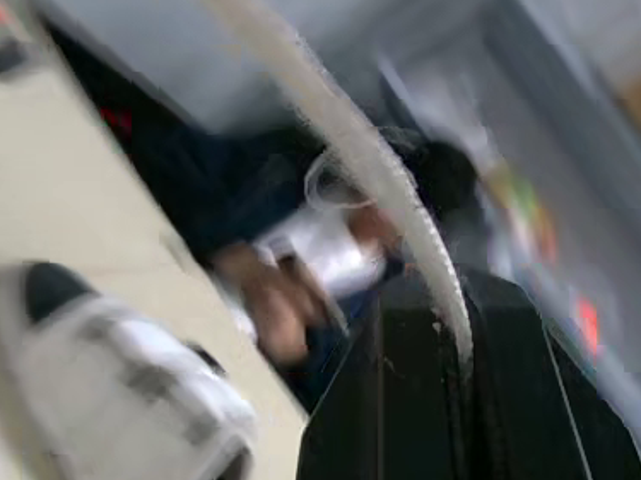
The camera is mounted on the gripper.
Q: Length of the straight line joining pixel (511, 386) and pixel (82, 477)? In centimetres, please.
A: around 28.7cm
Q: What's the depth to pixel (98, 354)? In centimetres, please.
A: around 31.9cm
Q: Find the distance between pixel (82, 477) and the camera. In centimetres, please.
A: around 30.7cm
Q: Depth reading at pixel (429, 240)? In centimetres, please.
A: around 6.9cm
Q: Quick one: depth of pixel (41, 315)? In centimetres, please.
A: around 32.9cm
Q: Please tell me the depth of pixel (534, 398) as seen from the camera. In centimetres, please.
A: around 6.3cm
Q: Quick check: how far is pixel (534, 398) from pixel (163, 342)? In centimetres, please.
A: around 29.5cm
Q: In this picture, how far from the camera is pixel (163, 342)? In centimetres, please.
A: around 33.9cm
